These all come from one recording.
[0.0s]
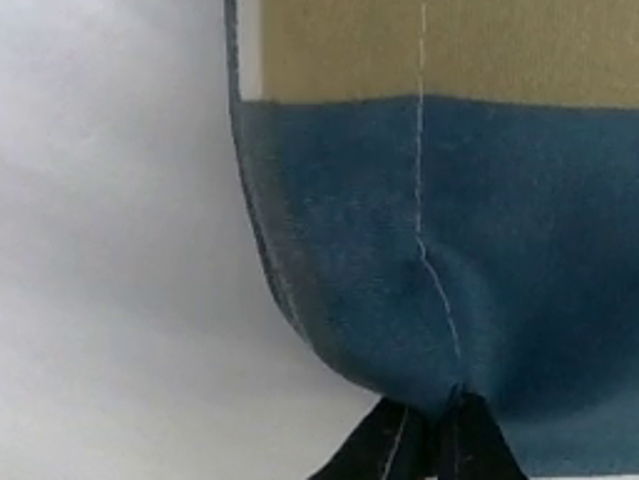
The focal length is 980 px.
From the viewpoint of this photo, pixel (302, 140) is fourteen centimetres away.
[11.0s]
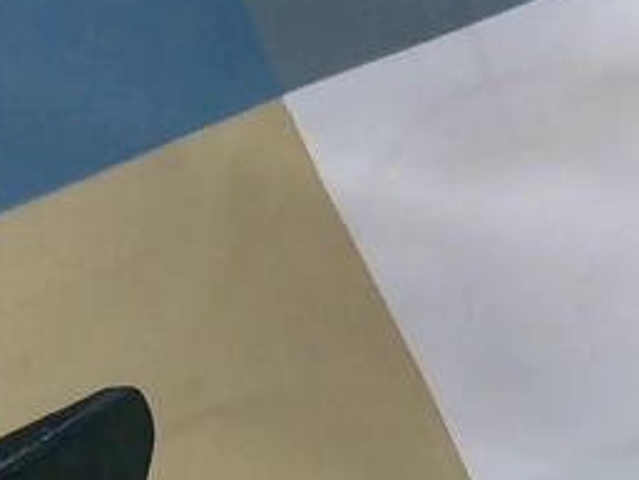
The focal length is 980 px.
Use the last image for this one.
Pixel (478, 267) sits twenty-eight centimetres from the camera.
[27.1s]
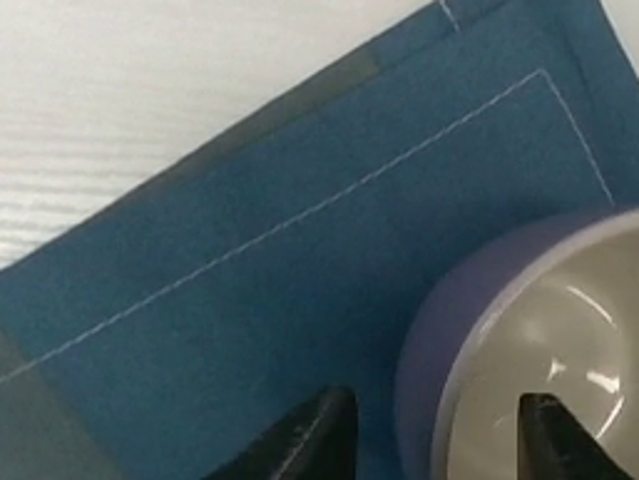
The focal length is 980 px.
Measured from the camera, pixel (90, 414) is twenty-three centimetres away.
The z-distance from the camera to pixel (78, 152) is twenty-four centimetres.
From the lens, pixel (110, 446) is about twenty-three centimetres away.
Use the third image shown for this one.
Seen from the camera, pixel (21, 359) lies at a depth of twenty-three centimetres.
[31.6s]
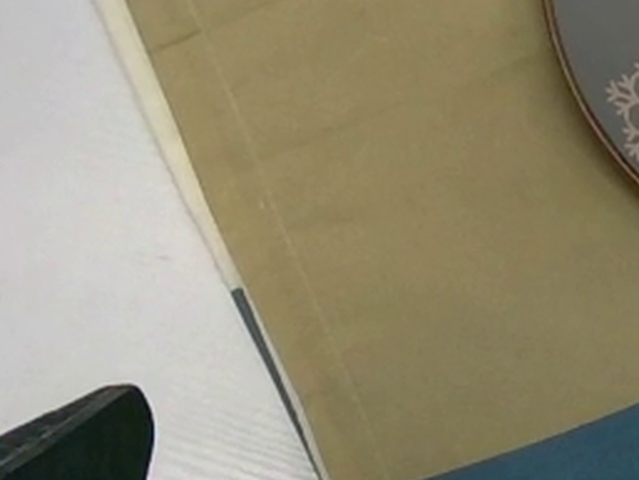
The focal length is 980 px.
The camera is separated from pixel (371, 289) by thirty-two centimetres.
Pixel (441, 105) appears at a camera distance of thirty-two centimetres.
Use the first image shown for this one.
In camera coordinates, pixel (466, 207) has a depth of fifteen centimetres.
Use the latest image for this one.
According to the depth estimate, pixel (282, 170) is thirty-three centimetres from the camera.
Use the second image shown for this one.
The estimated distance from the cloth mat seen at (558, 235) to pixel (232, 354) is ten centimetres.
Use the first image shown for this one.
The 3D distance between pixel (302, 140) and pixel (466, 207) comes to three centimetres.
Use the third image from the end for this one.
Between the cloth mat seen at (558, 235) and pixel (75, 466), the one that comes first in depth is pixel (75, 466).
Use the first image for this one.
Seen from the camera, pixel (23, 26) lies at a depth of fourteen centimetres.
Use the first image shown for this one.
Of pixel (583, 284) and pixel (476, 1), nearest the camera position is pixel (476, 1).
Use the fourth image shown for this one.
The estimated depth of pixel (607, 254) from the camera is thirty-one centimetres.
